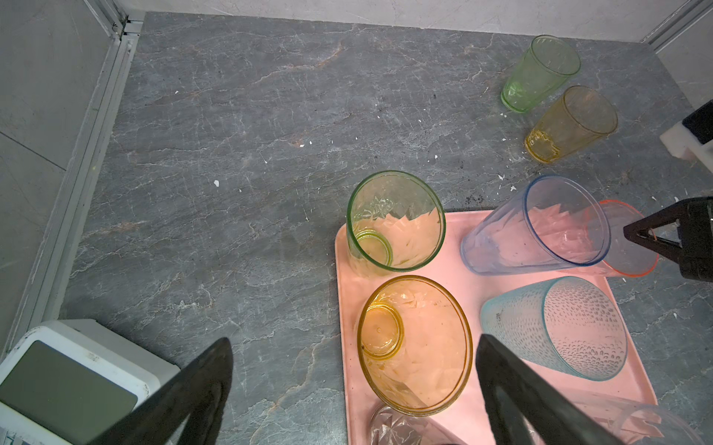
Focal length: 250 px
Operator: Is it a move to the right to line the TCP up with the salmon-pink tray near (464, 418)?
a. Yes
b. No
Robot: a
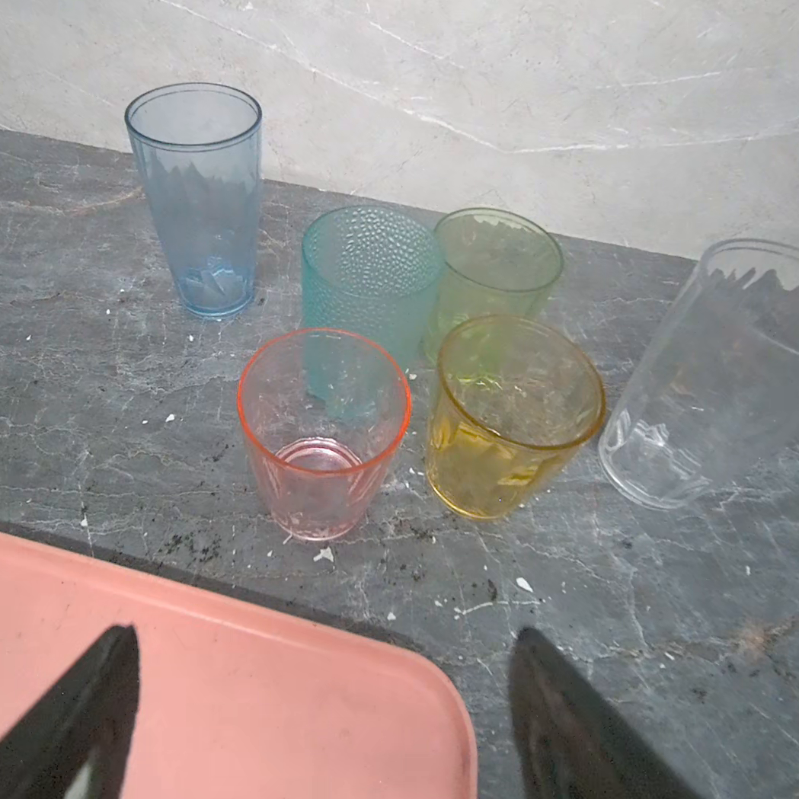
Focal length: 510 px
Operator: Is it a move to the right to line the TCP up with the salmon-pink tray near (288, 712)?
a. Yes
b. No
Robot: b
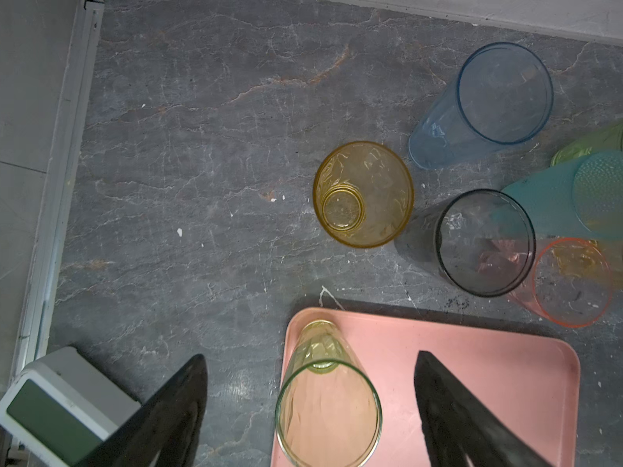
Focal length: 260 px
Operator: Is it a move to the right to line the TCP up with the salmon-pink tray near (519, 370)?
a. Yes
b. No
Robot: a
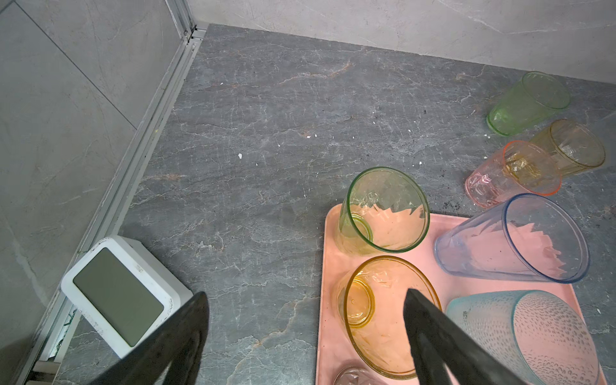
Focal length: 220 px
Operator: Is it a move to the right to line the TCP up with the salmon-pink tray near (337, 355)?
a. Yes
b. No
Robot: a
